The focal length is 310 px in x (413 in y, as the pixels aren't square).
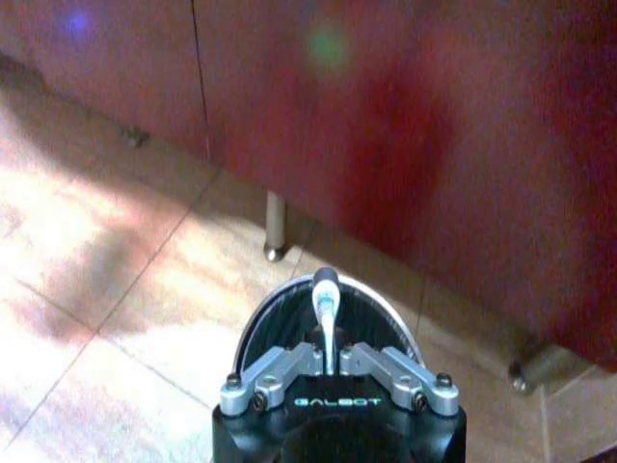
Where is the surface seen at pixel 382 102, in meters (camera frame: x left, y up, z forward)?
(-0.099, 0.143, 0.436)

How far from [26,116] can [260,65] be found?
2.870ft

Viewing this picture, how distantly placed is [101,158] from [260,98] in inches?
24.16

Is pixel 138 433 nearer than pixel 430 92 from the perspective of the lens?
No

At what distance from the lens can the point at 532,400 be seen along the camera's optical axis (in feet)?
2.218

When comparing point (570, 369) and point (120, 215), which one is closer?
point (570, 369)

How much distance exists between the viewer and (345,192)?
53.9 centimetres

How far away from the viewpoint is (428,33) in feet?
1.218

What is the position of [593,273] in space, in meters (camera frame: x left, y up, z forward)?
(-0.402, -0.036, 0.441)

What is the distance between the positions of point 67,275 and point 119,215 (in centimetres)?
15.3

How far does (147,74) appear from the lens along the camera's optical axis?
581 mm

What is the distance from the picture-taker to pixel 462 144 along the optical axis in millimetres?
421

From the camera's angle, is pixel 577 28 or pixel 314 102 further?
pixel 314 102

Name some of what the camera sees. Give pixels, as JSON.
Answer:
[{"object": "small white tube", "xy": [325, 302]}]

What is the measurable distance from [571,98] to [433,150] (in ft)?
0.505

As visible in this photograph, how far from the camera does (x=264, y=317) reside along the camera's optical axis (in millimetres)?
403

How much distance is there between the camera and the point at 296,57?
450mm

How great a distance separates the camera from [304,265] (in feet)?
2.555
